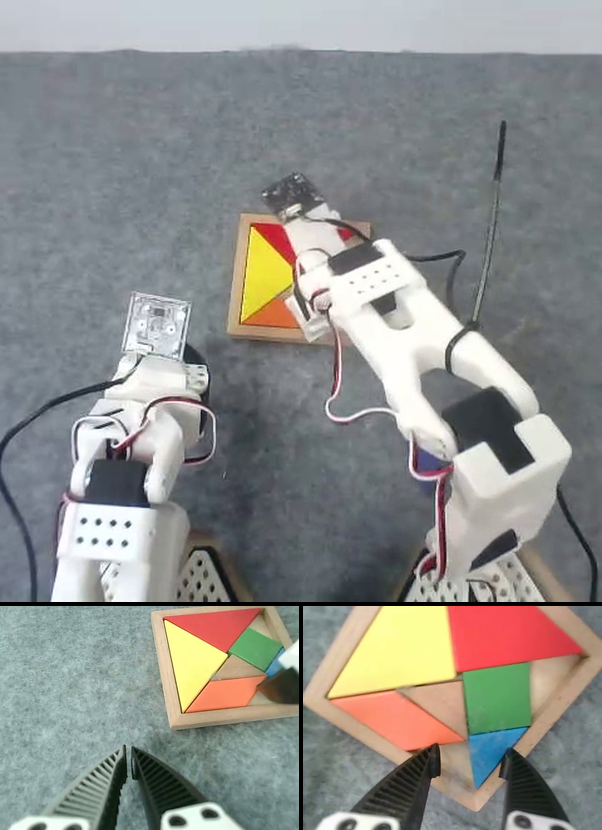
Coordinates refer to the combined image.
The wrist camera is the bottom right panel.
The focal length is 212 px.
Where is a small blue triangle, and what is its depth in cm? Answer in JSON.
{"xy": [490, 748], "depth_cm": 13.2}
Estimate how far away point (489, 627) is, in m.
0.116
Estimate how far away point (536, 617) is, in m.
0.115
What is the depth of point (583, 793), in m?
0.138
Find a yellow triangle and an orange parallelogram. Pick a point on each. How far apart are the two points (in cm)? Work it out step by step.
Yellow triangle: at (401, 648), depth ≈ 12.1 cm
Orange parallelogram: at (396, 720), depth ≈ 13.1 cm
Gap across the image ≈ 4.2 cm
Depth gap = 13.1 - 12.1 = 1.0 cm
Total distance = √(gap across the image² + depth gap²) = √(4.2² + 1.0²) = 4.3 cm
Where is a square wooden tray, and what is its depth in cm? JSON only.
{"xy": [331, 671], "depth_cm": 12.4}
